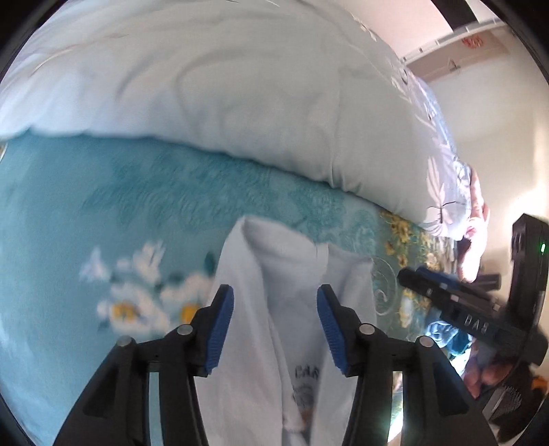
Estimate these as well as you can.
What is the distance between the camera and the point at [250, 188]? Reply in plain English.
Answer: It's 21.8 centimeters away.
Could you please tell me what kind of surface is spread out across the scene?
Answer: Teal fabric with a floral print
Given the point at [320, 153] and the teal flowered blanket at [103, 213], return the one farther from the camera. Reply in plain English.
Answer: The point at [320, 153] sits farther back.
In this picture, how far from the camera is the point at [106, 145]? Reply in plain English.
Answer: The depth is 14.4 centimeters.
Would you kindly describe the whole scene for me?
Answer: A pale, bluish-grey piece of cloth lies on teal floral fabric, with a pair of black gripper fingers over it. A large, puffy, pale piece of bedding stretches across the top. On the right, a hand is near another black device, with patterned fabrics behind it.
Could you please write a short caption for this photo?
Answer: A black gripper reaches over a pale cloth on flowery teal fabric.
